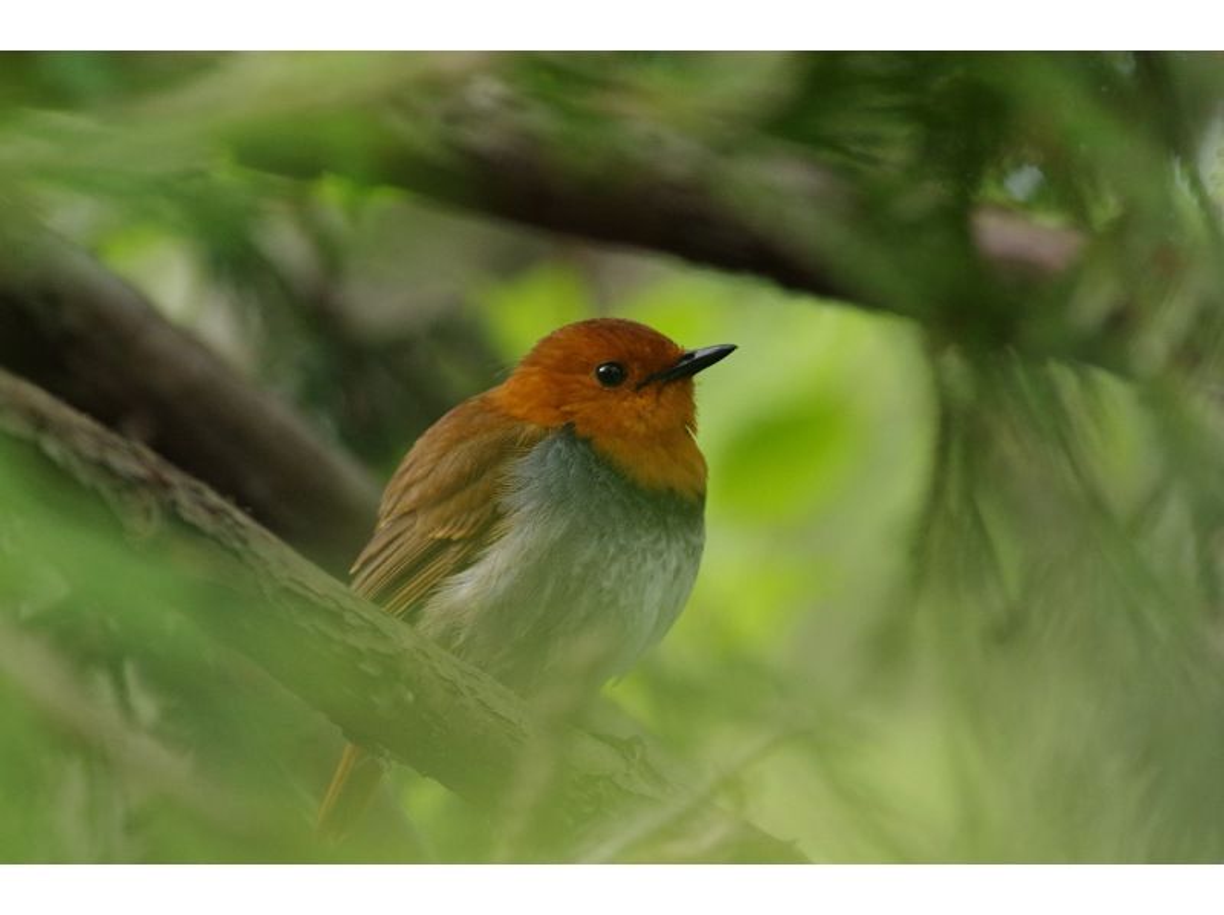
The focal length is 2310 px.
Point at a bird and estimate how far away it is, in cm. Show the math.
Pixel: (543, 520)
Edge pixels: (319, 828), (677, 346)
Size in the image = √((677 − 319)² + (828 − 346)²) = 600 px
Physical size ≈ 13.0 cm
Distance = focal length × physical size ÷ size in the image = 2310 × 13.0 ÷ 600 = 50.0 cm
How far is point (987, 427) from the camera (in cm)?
38.3
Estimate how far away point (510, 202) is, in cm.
49.8
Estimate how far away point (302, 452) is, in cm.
54.0
